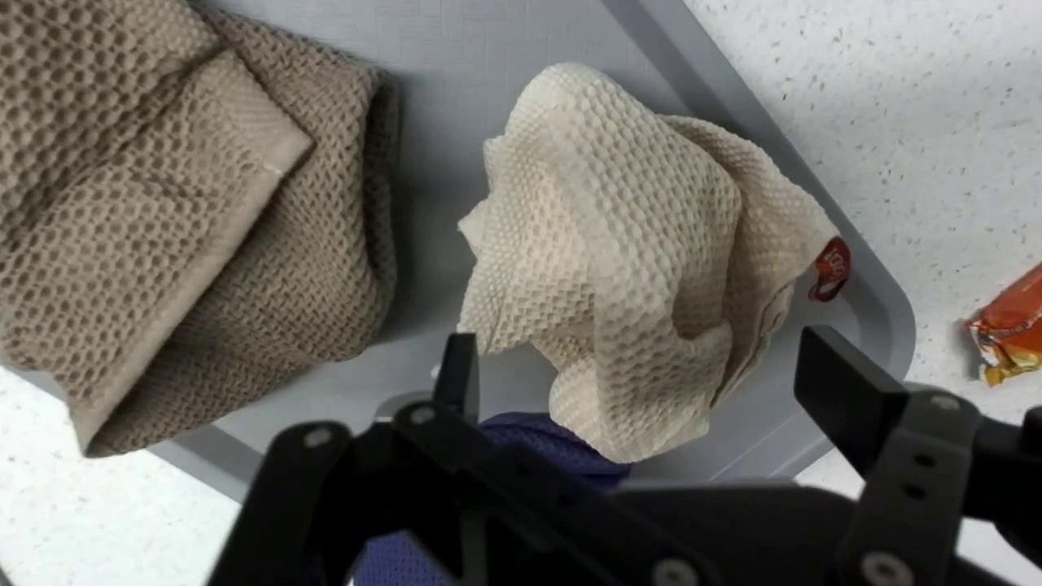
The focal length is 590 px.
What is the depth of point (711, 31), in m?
0.245
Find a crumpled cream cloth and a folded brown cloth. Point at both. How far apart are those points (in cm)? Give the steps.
Crumpled cream cloth: pixel (626, 237), depth ≈ 18.4 cm
Folded brown cloth: pixel (243, 227), depth ≈ 20.2 cm
Gap across the image ≈ 12.7 cm
Depth gap = 20.2 - 18.4 = 1.8 cm
Straight-line distance = √(gap across the image² + depth gap²) = √(12.7² + 1.8²) = 12.8 cm
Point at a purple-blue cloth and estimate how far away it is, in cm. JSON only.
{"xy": [562, 440], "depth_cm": 28.7}
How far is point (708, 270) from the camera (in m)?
0.205
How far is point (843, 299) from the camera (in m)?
0.299
